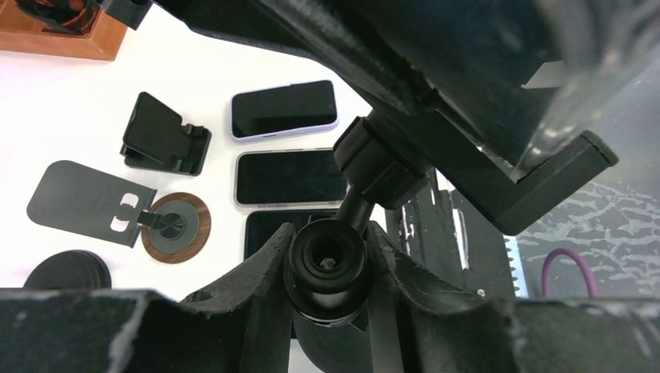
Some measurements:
Does the phone stand at (166, 145) measure wider than 5.1 centimetres across?
Yes.
Depth of the phone stand at (166, 145) from the viewer in centimetres? No need to be exact.
42 centimetres.
